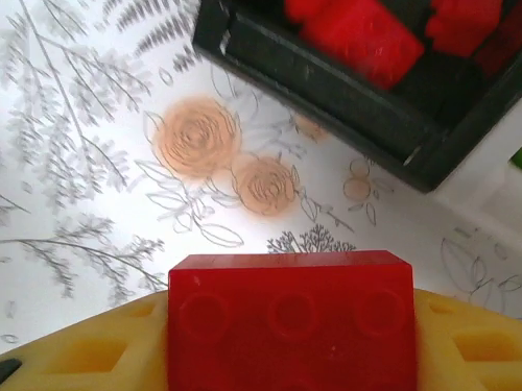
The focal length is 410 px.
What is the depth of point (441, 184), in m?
0.154
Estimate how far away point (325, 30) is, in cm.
18.4
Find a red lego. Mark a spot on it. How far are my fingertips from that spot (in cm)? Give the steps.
Where the fingertips would meet: at (290, 311), depth: about 9.3 cm
Red lego: at (283, 328), depth: about 7.8 cm
Forward = object depth - fingertip depth = 7.8 - 9.3 = -1.5 cm
Right of the fingertips: about -0.1 cm
Down from the fingertips: about -0.2 cm
Straight-line distance = sqrt(forward^2 + right^2 + down^2) = sqrt((-1.5)^2 + (-0.1)^2 + (-0.2)^2) = 1.5 cm
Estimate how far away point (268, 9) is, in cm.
20.3
